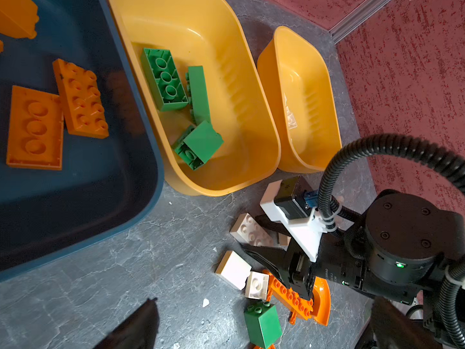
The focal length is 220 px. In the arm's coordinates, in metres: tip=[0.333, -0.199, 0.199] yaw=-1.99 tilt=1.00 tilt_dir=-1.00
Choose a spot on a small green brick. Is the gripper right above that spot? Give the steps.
Small green brick: pixel (197, 144)
Where the gripper would land: (149, 281)
Offset right in the picture ≈ 0.013 m
Offset up in the picture ≈ 0.131 m
Picture right, in the arm's axes = (cos(yaw), sin(yaw)) = (cos(-1.99), sin(-1.99)) = (-0.407, -0.913)
Picture up, in the arm's axes = (-sin(yaw), cos(yaw)) = (0.913, -0.407)
Move = offset right * picture right + offset up * picture up = 0.013 * (-0.407, -0.913) + 0.131 * (0.913, -0.407) = (0.114, -0.065) m
Goal = tip + move = (0.333, -0.199) + (0.114, -0.065) = (0.447, -0.264) m
Distance to move = sqrt(0.114^2 + (-0.065)^2) = 0.131 m
Lined up (within 0.02 m)? 0.131 >= 0.02, so no
